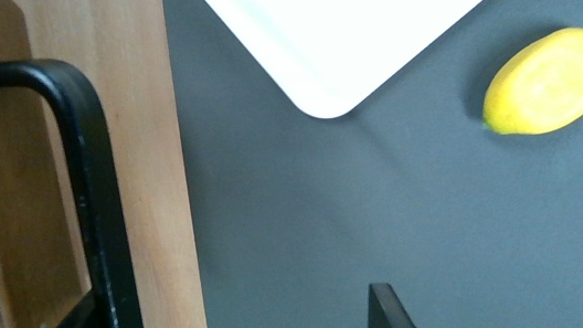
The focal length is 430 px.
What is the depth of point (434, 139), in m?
0.346
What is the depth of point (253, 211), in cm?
42.0
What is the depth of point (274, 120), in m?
0.388
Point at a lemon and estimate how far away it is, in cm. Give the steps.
Pixel: (555, 77)
Edges: (526, 48), (568, 122)
Size in pixels = √((568 − 526)² + (122 − 48)²) = 85 px
Real size ≈ 5.7 cm
Distance = focal length × real size / size in pixels = 430 × 5.7 / 85 = 28.8 cm
